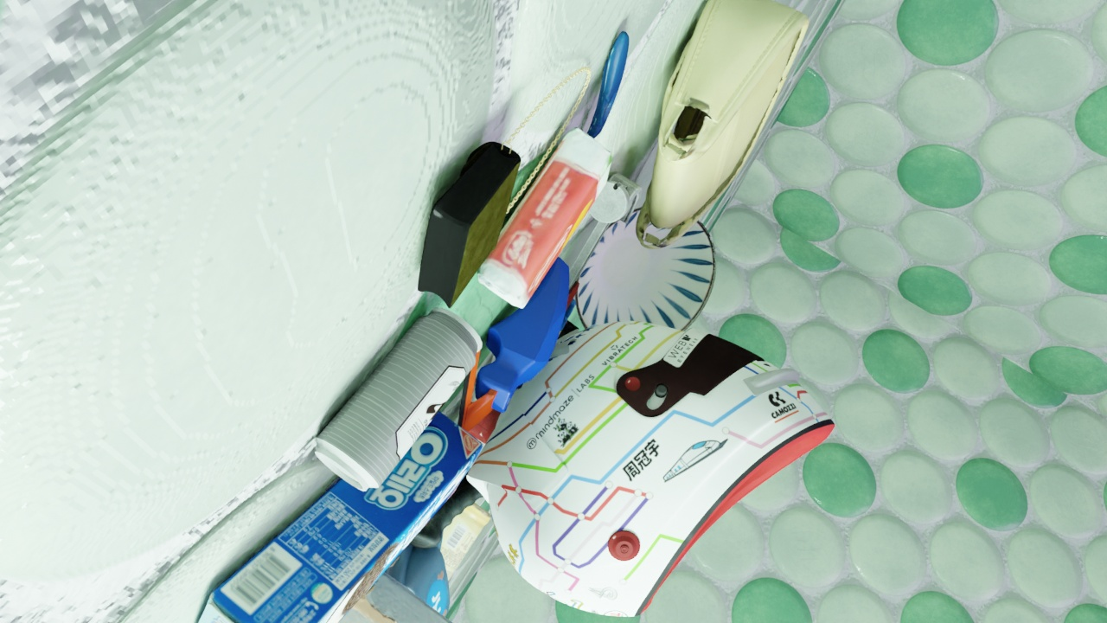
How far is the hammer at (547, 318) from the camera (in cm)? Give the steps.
Edges: (637, 199), (459, 423)
Physical span across the line of sight ≈ 28.7 cm
Span in pixels = sqrt((637 - 459)^2 + (423 - 199)^2) = 286 px
Focal length ≈ 790 px
Depth = focal length * physical span / span in pixels = 790 * 28.7 / 286 = 79.3 cm
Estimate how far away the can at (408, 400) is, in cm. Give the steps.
Edges: (465, 321), (336, 475)
Physical span across the line of sight ≈ 11.4 cm
Span in pixels = sqrt((465 - 336)^2 + (475 - 321)^2) = 201 px
Depth = focal length * physical span / span in pixels = 790 * 11.4 / 201 = 44.8 cm
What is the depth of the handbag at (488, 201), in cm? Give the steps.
Edges: (585, 66), (441, 300)
Physical span across the line of sight ≈ 15.4 cm
Span in pixels = sqrt((585 - 441)^2 + (300 - 66)^2) = 275 px
Depth = focal length * physical span / span in pixels = 790 * 15.4 / 275 = 44.2 cm
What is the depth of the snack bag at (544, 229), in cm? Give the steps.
Edges: (596, 140), (495, 295)
Physical span across the line of sight ≈ 12.3 cm
Span in pixels = sqrt((596 - 495)^2 + (295 - 140)^2) = 185 px
Depth = focal length * physical span / span in pixels = 790 * 12.3 / 185 = 52.5 cm
